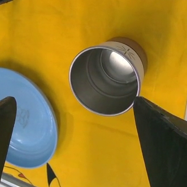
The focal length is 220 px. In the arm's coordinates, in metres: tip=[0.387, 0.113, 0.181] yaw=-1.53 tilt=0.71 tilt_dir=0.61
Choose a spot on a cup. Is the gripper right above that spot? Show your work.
Cup: at (105, 80)
Where the gripper would land: (127, 53)
Offset right in the image ~ -0.026 m
Offset up in the image ~ -0.038 m
Image right, in the arm's axes = (cos(yaw), sin(yaw)) = (cos(-1.53), sin(-1.53)) = (0.041, -0.999)
Image up, in the arm's axes = (-sin(yaw), cos(yaw)) = (0.999, 0.041)
Move = offset right * image right + offset up * image up = -0.026 * (0.041, -0.999) + (-0.038) * (0.999, 0.041) = (-0.039, 0.024) m
Goal = tip + move = (0.387, 0.113) + (-0.039, 0.024) = (0.348, 0.137) m
Length of the move = sqrt((-0.039)**2 + 0.024**2) = 0.046 m
Lined up (within 0.02 m)? 0.046 >= 0.02, so no
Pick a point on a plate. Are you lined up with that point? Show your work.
Plate: at (20, 126)
Where the gripper would land: (127, 53)
Offset right in the image ~ -0.194 m
Offset up in the image ~ -0.161 m
Image right, in the arm's axes = (cos(yaw), sin(yaw)) = (cos(-1.53), sin(-1.53)) = (0.041, -0.999)
Image up, in the arm's axes = (-sin(yaw), cos(yaw)) = (0.999, 0.041)
Move = offset right * image right + offset up * image up = -0.194 * (0.041, -0.999) + (-0.161) * (0.999, 0.041) = (-0.169, 0.187) m
Goal = tip + move = (0.387, 0.113) + (-0.169, 0.187) = (0.218, 0.300) m
Length of the move = sqrt((-0.169)**2 + 0.187**2) = 0.252 m
Lined up (within 0.02 m)? 0.252 >= 0.02, so no
